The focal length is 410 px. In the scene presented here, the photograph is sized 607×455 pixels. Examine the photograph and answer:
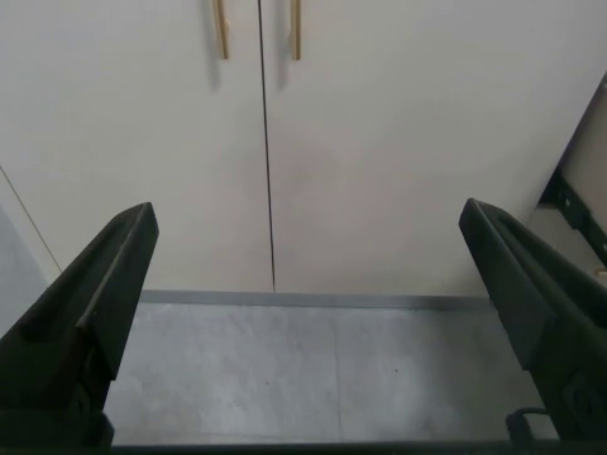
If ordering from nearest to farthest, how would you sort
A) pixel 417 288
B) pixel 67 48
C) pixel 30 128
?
pixel 67 48 → pixel 30 128 → pixel 417 288

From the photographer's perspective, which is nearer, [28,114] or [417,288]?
[28,114]

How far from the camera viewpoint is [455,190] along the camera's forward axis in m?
0.625

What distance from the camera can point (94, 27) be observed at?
46.3 cm

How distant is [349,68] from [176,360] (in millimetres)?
622

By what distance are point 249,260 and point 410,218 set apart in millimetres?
287

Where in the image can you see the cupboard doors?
[385,151]

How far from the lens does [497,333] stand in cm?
84.3

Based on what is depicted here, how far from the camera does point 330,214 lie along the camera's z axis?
2.155 ft

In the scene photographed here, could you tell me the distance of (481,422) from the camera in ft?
2.330

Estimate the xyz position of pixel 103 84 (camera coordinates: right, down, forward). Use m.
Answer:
(-0.259, -0.185, 0.508)

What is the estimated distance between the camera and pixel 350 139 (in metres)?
0.568

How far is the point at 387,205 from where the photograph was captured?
0.646 meters

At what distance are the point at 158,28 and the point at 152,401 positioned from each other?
623 mm

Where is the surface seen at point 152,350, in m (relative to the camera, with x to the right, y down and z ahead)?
(-0.307, 0.251, 0.799)

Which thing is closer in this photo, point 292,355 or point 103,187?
point 103,187

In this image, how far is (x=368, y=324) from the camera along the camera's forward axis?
858mm

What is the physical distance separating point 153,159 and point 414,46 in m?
0.382
